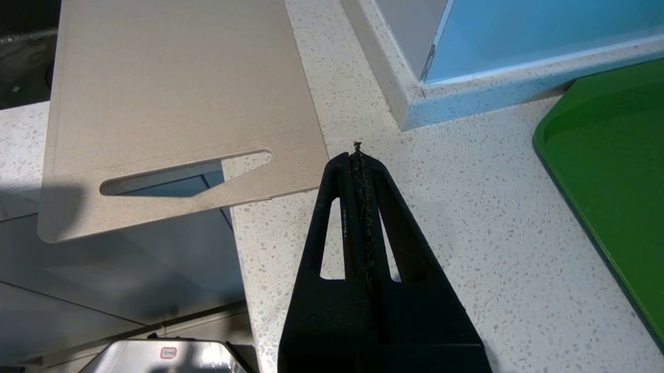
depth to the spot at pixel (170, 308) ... 82 centimeters
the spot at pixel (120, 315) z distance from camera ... 78 centimeters
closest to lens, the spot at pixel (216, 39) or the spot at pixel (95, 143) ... the spot at pixel (95, 143)
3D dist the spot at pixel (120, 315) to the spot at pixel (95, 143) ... 58 centimeters
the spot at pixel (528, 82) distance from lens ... 35 centimeters
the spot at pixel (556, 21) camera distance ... 30 centimeters
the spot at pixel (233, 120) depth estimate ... 36 centimeters
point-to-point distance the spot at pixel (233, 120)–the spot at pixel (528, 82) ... 27 centimeters
